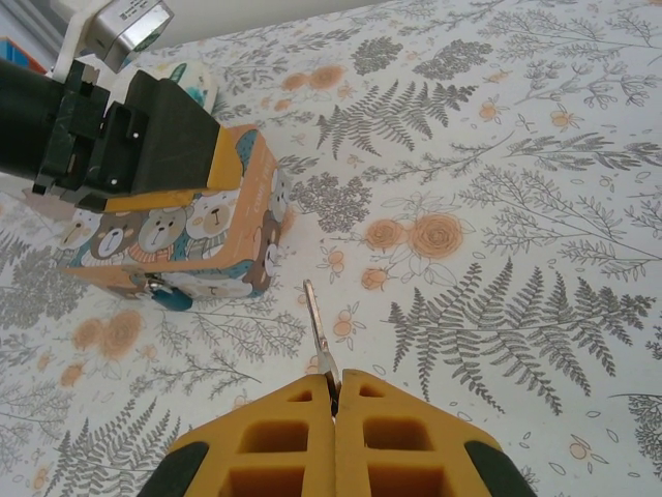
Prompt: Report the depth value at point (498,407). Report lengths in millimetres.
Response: 238 mm, roughly.

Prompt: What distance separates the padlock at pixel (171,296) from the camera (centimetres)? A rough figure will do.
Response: Maybe 34 cm.

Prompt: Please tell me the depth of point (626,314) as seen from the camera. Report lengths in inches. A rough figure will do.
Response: I'd estimate 9 in.

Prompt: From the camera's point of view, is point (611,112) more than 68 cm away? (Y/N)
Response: N

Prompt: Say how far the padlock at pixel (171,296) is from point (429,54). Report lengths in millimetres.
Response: About 346 mm apart.

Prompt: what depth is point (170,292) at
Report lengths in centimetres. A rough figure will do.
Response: I'd estimate 33 cm.

